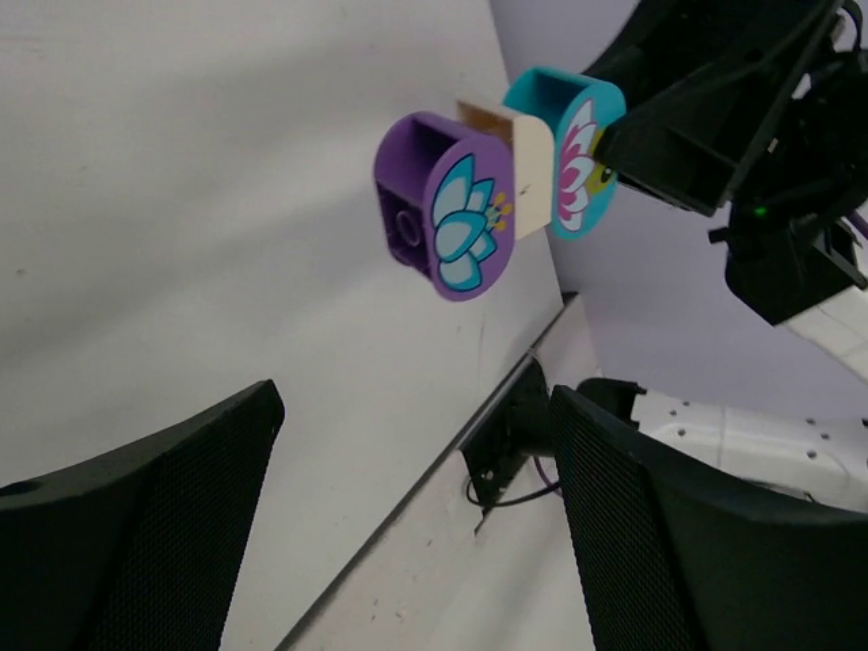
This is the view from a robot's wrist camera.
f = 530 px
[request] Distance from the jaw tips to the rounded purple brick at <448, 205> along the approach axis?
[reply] About 55 mm, forward only.
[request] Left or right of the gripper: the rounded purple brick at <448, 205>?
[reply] Right!
